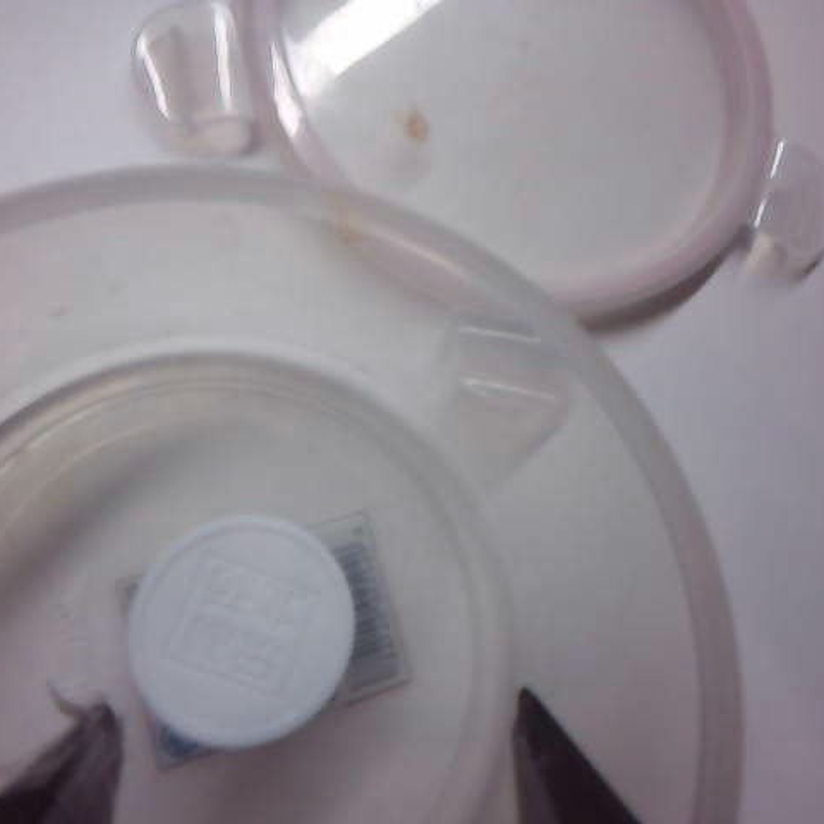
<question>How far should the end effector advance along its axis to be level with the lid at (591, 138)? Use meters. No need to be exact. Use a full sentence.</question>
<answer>Counting only the direction the gripper points, the lid at (591, 138) is ahead of the jaw tips by 0.17 m.</answer>
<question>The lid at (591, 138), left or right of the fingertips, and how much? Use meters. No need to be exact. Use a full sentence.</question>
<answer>The left/right displacement of the lid at (591, 138) relative to the tool tip is 0.07 m to the right.</answer>
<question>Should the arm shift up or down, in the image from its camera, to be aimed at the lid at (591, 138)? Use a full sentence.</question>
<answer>Seen from the hand camera, aiming at the lid at (591, 138) calls for a shift up.</answer>
